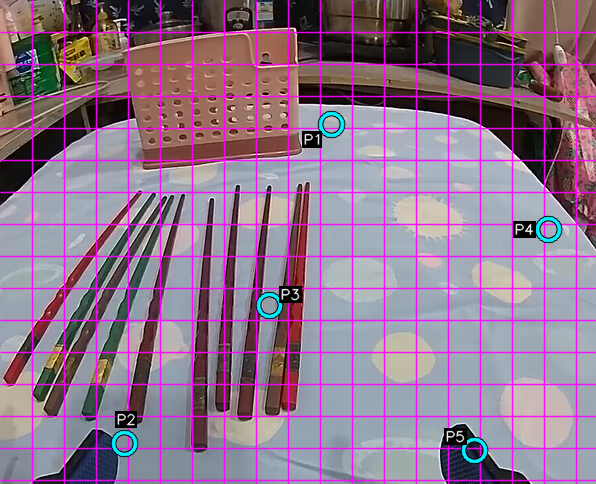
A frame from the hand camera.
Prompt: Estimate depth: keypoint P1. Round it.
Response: Approximately 55 cm.

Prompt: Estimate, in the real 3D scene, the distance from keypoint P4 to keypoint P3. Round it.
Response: Approximately 27 cm.

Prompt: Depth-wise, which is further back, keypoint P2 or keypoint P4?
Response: Keypoint P4.

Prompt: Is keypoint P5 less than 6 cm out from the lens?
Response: No.

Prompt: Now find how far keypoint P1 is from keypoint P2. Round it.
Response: Approximately 48 cm.

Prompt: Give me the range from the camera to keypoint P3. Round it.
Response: Approximately 25 cm.

